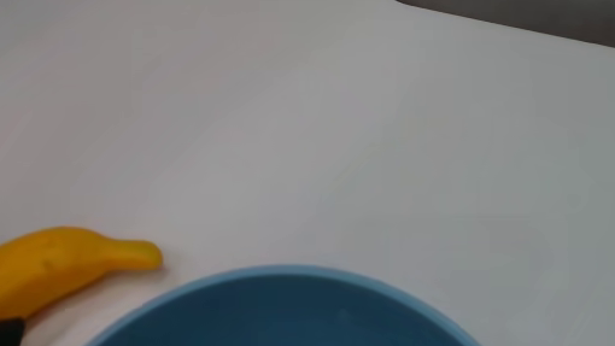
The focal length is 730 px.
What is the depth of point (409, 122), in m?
0.459
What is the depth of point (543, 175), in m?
0.418
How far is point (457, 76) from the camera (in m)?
0.490
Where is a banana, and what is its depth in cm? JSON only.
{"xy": [37, 269], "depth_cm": 35.7}
